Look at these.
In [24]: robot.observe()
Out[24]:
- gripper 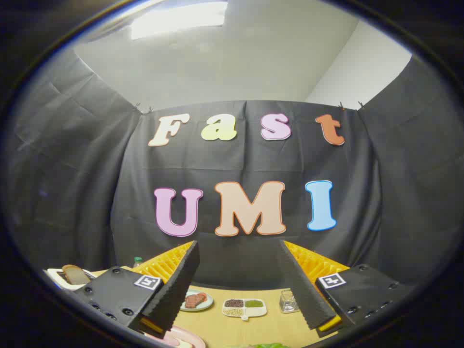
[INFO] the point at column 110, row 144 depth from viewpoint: 36 inches
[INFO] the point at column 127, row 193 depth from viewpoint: 34 inches
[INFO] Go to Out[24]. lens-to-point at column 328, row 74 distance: 54 inches
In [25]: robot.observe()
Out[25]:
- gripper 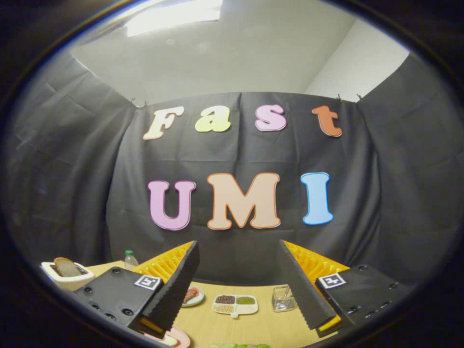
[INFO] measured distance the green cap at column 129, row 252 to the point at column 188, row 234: 13 inches
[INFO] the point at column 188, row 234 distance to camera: 28 inches
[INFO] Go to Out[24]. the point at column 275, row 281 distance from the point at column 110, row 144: 57 inches
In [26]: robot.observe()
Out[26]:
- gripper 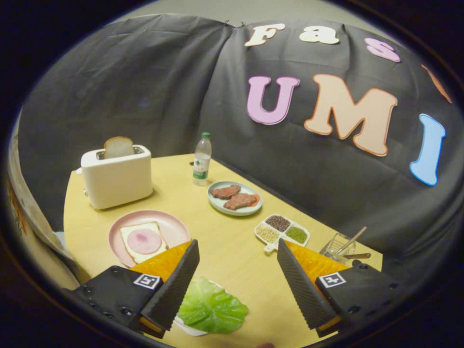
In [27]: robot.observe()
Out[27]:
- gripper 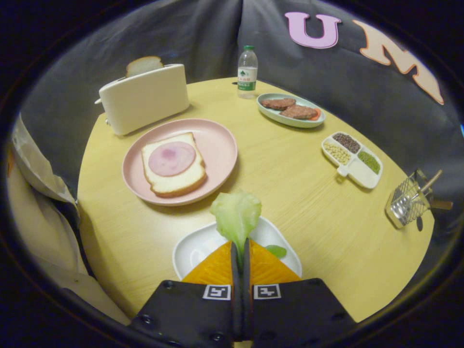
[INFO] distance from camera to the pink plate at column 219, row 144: 12 inches
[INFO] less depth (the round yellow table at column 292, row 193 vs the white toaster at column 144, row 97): The round yellow table
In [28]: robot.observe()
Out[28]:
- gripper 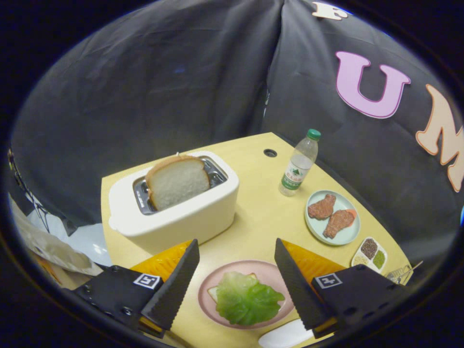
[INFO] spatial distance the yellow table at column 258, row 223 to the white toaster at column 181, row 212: 9 inches
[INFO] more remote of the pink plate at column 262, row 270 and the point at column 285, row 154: The point at column 285, row 154
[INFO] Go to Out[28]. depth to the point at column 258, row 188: 18 inches
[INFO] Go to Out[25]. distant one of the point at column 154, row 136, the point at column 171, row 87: The point at column 171, row 87
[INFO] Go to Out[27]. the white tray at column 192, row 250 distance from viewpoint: 7 inches
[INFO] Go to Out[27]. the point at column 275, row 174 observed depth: 11 inches
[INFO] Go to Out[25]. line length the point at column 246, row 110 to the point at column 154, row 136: 26 inches
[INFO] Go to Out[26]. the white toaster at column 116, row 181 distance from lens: 14 inches
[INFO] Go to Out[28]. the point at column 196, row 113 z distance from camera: 26 inches
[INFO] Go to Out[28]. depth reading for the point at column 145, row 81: 17 inches
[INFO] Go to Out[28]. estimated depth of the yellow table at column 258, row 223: 15 inches
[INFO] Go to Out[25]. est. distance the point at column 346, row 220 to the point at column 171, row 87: 102 inches
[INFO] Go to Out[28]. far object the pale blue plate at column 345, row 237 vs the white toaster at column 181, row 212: The pale blue plate
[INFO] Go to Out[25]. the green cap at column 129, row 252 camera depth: 17 inches
